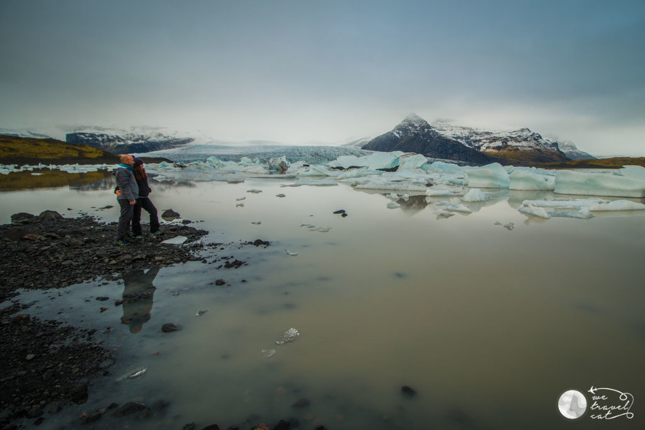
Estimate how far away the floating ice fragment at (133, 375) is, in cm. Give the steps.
Endpoints: (116, 380), (147, 369)
Real size ≈ 18.3 cm
Size in pixels = √((147 - 116)² + (380 - 369)²) = 33 px
Focal length ≈ 290 px
Distance from the camera = focal length × real size / size in pixels = 290 × 18.3 / 33 = 160.8 cm
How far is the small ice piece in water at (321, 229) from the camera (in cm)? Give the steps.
Endpoints: (308, 228), (331, 229)
Real size ≈ 38.5 cm
Size in pixels = √((331 - 308)² + (229 - 228)²) = 23 px
Distance from the camera = focal length × real size / size in pixels = 290 × 38.5 / 23 = 485.4 cm
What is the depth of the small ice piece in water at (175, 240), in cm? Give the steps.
Endpoints: (162, 241), (187, 239)
Real size ≈ 35.1 cm
Size in pixels = √((187 - 162)² + (241 - 239)²) = 25 px
Distance from the camera = focal length × real size / size in pixels = 290 × 35.1 / 25 = 407.2 cm
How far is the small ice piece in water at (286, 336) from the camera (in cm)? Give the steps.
Endpoints: (278, 345), (297, 329)
Real size ≈ 16.6 cm
Size in pixels = √((297 - 278)² + (345 - 329)²) = 25 px
Distance from the camera = focal length × real size / size in pixels = 290 × 16.6 / 25 = 192.6 cm
